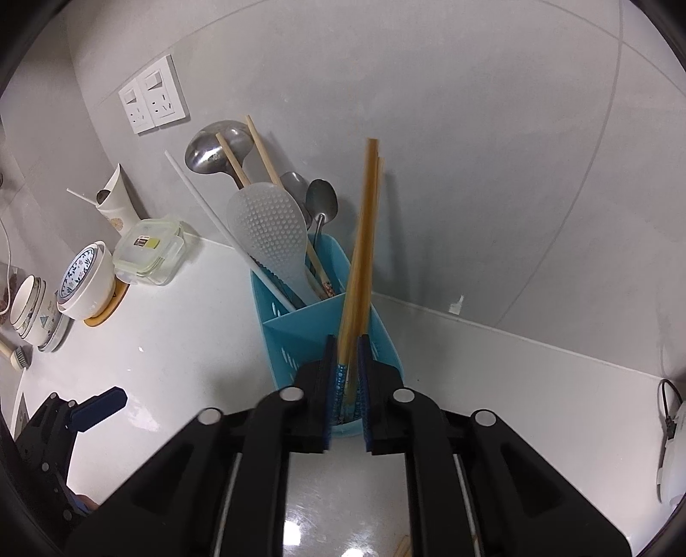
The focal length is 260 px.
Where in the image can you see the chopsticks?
(362, 257)

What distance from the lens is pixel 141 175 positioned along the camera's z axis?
1.226ft

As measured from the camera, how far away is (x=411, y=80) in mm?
135

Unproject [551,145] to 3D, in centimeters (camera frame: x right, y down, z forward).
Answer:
(13.5, -8.9, 12.2)

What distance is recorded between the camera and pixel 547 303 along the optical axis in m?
0.226

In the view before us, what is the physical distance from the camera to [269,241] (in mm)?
198

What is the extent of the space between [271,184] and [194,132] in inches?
7.12

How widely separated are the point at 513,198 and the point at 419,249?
0.111 meters

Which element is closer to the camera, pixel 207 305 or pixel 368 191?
pixel 368 191

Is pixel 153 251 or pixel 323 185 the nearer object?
pixel 323 185

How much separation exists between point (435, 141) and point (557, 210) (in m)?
0.110

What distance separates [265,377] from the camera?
29.3cm

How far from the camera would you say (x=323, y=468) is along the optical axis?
224mm

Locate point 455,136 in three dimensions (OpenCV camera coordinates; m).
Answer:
(0.074, -0.099, 0.155)

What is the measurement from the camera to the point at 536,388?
246 mm

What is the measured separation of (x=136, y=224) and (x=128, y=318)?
20.6cm

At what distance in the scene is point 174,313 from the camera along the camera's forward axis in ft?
1.173

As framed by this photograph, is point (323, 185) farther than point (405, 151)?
Yes
